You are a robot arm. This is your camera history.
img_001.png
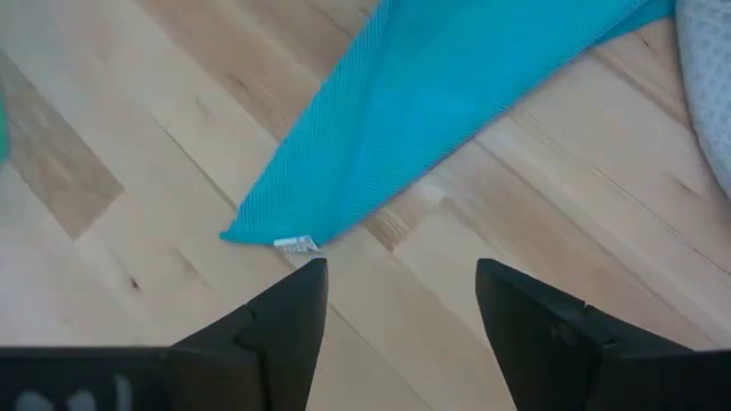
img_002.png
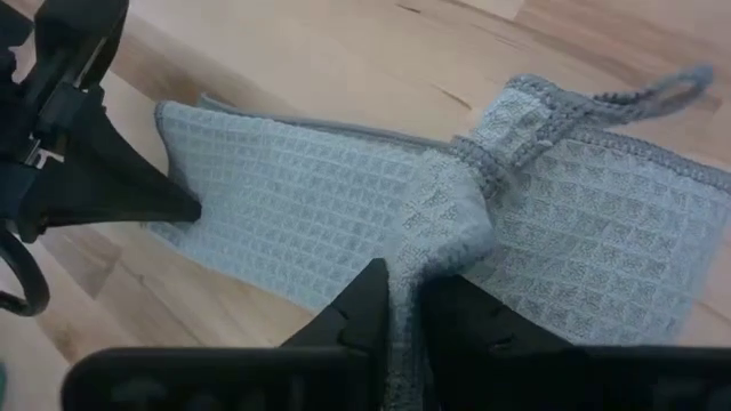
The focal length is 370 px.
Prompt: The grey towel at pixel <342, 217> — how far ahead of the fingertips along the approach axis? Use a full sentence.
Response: To be level with the grey towel at pixel <342, 217>, the gripper must still advance 6.8 centimeters.

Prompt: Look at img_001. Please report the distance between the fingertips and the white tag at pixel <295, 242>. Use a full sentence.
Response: From the fingertips, the distance to the white tag at pixel <295, 242> comes to 10.7 centimeters.

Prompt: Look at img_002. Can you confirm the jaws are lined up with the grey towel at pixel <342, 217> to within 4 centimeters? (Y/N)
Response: Y

